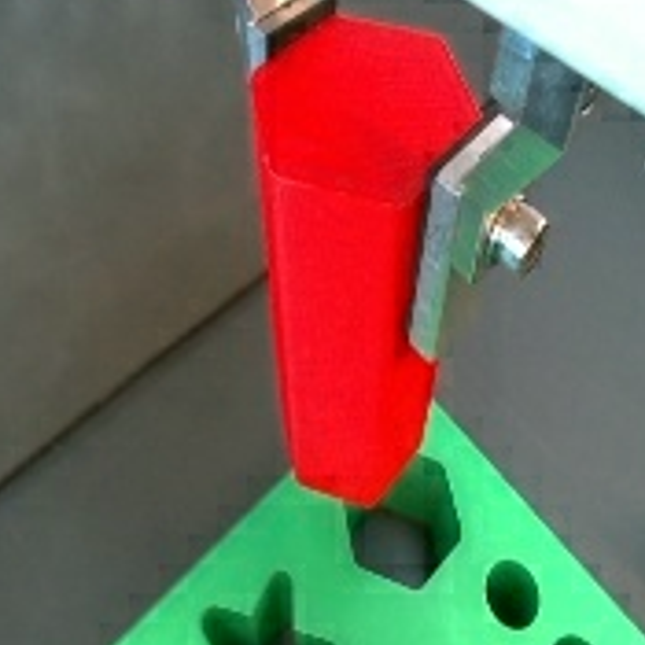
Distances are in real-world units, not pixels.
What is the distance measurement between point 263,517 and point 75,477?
130 millimetres

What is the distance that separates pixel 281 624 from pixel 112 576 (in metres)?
0.09

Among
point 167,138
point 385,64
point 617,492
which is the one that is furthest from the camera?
point 167,138

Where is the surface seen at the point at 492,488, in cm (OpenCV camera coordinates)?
(7.6, 5.6, 25.5)

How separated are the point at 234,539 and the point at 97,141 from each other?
19.1cm

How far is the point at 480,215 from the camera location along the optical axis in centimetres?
10.6

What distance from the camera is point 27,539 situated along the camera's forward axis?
0.982 ft

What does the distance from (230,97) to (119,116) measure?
6.9 cm

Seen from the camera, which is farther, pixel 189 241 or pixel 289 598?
pixel 189 241

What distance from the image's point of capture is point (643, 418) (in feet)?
1.08

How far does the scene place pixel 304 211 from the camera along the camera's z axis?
118 mm

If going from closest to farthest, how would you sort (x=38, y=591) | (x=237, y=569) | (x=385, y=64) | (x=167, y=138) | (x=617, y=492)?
(x=385, y=64), (x=237, y=569), (x=38, y=591), (x=617, y=492), (x=167, y=138)

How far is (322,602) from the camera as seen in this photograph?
0.23 m

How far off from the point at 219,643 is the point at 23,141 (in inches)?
8.71

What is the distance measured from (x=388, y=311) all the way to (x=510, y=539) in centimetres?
15.1

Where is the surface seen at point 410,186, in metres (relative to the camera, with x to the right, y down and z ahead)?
(0.017, -0.020, 0.114)

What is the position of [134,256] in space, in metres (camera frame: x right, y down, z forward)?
(-0.111, -0.029, 0.343)

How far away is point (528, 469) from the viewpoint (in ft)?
1.03

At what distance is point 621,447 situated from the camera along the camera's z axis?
0.32 metres

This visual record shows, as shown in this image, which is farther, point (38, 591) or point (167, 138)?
point (167, 138)

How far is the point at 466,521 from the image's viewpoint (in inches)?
9.74

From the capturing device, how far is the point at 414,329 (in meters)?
0.13

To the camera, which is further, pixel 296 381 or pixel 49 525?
pixel 49 525
